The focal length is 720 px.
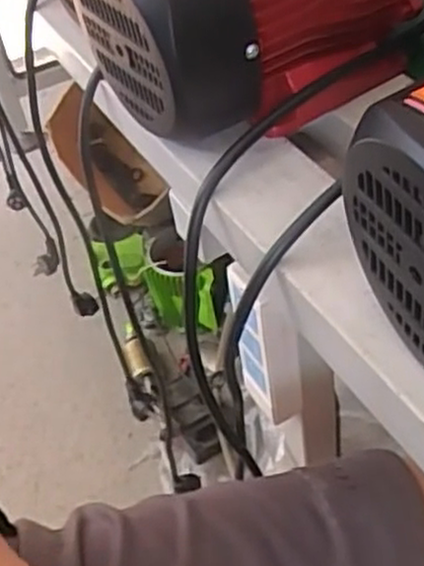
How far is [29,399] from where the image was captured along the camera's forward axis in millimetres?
1241

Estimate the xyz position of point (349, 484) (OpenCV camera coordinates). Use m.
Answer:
(0.097, 0.139, 0.515)

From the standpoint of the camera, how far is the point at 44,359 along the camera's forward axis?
126.4cm

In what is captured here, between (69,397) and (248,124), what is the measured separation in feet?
2.904

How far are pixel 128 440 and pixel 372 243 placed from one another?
3.027 ft

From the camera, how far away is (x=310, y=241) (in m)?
0.359

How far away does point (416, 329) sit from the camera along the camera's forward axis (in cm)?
28.7

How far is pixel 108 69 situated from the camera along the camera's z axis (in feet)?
1.426

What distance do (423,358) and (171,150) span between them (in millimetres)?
212

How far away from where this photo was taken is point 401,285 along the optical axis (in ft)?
0.930

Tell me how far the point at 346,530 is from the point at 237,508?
0.072 metres

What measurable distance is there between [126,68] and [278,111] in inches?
3.55

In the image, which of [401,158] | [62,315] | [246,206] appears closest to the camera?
[401,158]

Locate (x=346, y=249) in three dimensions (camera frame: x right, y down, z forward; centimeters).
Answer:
(6.8, -1.7, 36.1)

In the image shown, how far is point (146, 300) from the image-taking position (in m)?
1.272

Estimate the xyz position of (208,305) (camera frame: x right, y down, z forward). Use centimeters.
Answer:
(-0.5, 3.5, 117.4)

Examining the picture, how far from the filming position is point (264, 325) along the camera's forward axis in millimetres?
553

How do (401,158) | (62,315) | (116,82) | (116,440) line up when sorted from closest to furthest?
1. (401,158)
2. (116,82)
3. (116,440)
4. (62,315)

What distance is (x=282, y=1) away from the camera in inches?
14.54

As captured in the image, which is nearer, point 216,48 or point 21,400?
point 216,48

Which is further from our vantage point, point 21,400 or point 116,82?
point 21,400

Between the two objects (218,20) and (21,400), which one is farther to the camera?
(21,400)

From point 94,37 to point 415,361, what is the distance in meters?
0.263
